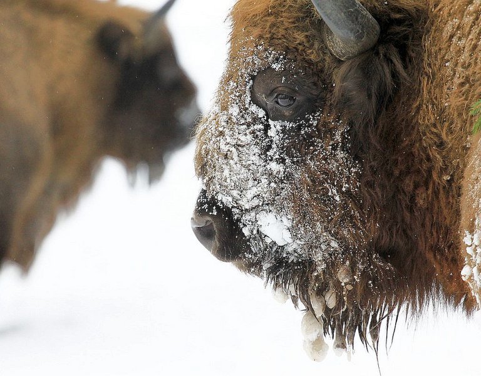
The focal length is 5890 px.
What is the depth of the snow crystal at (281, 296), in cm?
1011.7
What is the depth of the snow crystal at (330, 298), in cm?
1010.2
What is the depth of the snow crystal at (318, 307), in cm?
1010.8
